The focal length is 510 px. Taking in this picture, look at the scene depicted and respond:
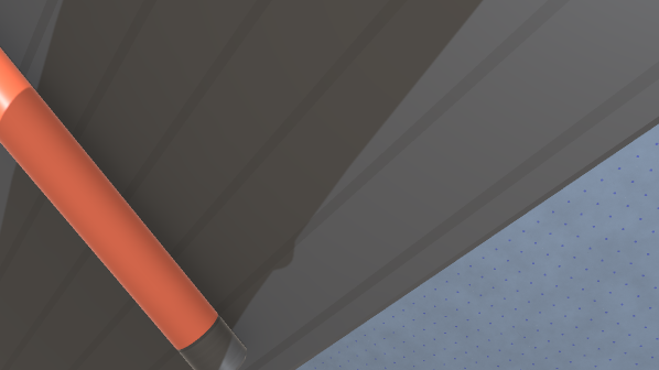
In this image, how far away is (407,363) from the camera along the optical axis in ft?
4.088

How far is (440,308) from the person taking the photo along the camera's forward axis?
114.5 centimetres

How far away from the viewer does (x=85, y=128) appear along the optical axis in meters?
0.133

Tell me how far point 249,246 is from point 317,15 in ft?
0.202

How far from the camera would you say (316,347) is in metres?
0.141

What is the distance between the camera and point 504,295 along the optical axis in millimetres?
1078

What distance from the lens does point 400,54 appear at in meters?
0.099

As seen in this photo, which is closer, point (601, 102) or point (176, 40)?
point (601, 102)

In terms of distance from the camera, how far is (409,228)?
11.5 centimetres

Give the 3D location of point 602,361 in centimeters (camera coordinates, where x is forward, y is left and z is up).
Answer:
(107.3, -56.9, -36.9)

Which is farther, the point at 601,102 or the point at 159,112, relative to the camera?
the point at 159,112

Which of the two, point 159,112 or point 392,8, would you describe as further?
point 159,112

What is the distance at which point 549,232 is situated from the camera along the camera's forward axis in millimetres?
987

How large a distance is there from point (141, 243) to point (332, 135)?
0.197 feet

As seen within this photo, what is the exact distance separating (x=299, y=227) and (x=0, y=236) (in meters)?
0.108

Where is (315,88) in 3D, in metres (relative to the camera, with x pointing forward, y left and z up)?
(0.108, 0.003, 0.020)

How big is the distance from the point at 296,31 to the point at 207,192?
48mm
